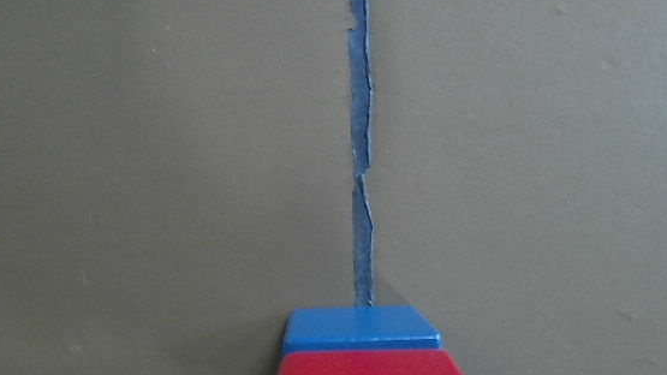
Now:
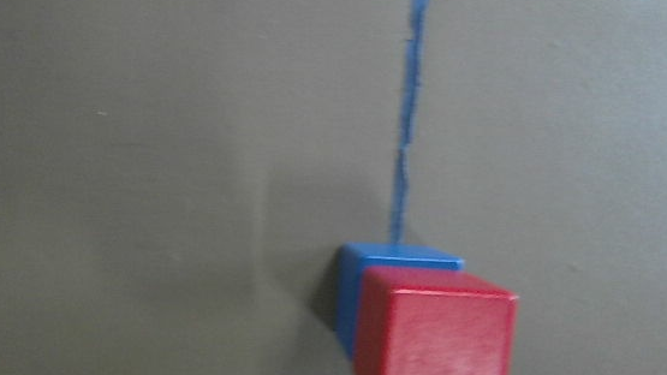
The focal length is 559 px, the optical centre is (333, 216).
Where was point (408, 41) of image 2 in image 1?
[349, 31]
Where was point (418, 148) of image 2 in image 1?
[383, 172]
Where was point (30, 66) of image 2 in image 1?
out of view
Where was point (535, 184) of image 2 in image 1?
[555, 204]
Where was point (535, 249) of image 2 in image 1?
[565, 294]
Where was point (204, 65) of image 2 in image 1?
[87, 97]
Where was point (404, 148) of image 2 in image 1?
[363, 175]
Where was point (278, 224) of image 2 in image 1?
[202, 292]
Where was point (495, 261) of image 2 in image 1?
[509, 316]
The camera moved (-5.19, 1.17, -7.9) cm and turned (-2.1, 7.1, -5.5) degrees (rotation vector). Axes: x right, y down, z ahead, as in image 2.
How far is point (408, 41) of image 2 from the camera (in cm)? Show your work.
Same point in image 1: (349, 31)
Lens distortion: small
Corrected for the turn = (349, 31) rotated by (2.1, -7.1, 5.5) degrees = (298, 7)
Shift in x = 298 − 408 = -110 px
Pixels from centre = 298 − 333 = -35 px
Depth = (focal length × move right − pixels from centre × move ahead) ÷ shift = (559 × (-5.19) − (-35) × (-7.9)) ÷ (-110) = (-2901.21 − 276.5) ÷ (-110) = -3177.71 ÷ (-110) = 28.9 cm
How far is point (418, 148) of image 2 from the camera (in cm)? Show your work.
Same point in image 1: (383, 172)
Lens distortion: small
Corrected for the turn = (383, 172) rotated by (2.1, -7.1, 5.5) degrees = (319, 153)
Shift in x = 319 − 418 = -99 px
Pixels from centre = 319 − 333 = -14 px
Depth = (focal length × move right − pixels from centre × move ahead) ÷ shift = (559 × (-5.19) − (-14) × (-7.9)) ÷ (-99) = (-2901.21 − 110.6) ÷ (-99) = -3011.81 ÷ (-99) = 30.4 cm
